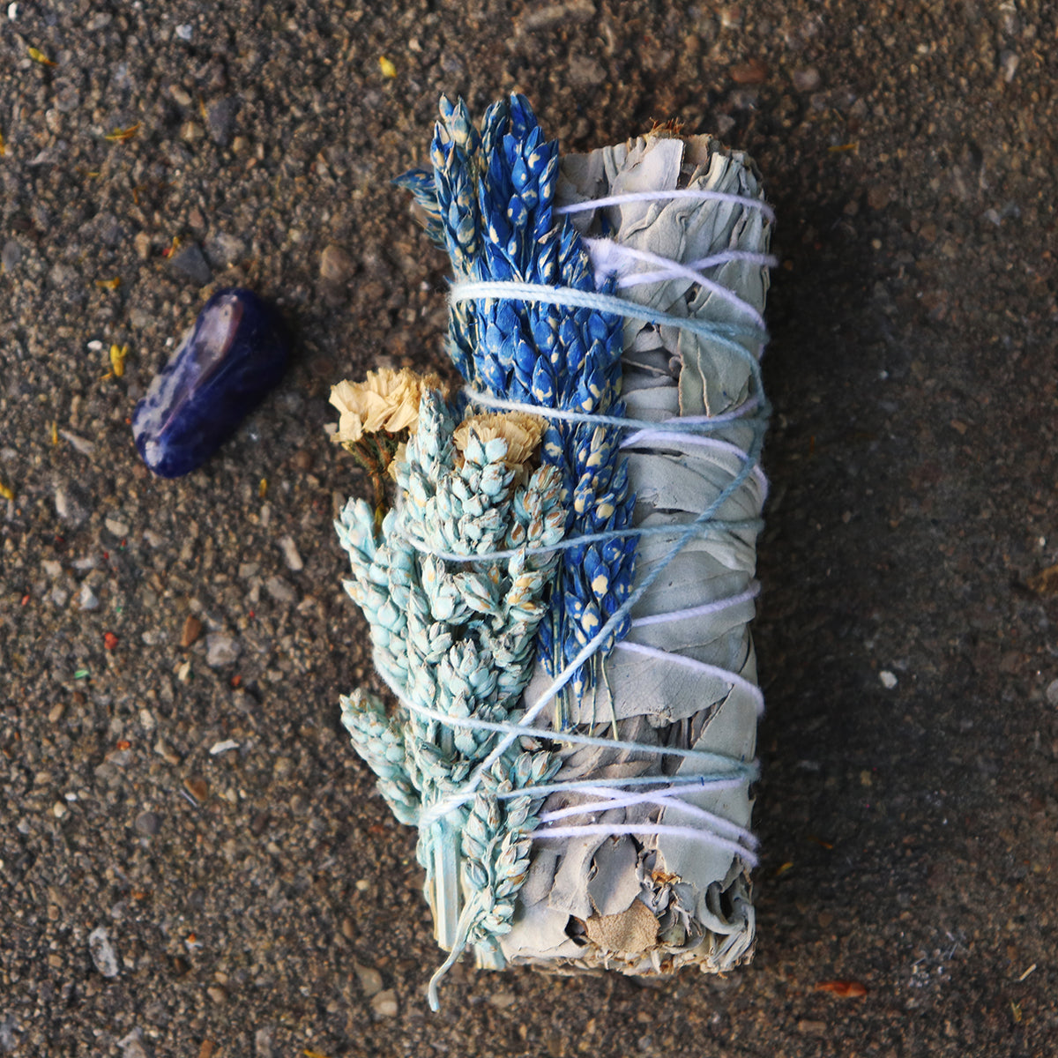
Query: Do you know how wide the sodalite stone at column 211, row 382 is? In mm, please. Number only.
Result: 14
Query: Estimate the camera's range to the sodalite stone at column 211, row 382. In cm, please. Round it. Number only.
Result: 17
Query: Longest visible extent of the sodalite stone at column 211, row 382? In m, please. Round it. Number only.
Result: 0.03
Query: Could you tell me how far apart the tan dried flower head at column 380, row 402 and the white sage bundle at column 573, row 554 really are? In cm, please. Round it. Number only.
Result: 3
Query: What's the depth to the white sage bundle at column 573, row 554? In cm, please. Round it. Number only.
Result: 14
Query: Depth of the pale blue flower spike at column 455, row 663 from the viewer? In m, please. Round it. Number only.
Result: 0.14
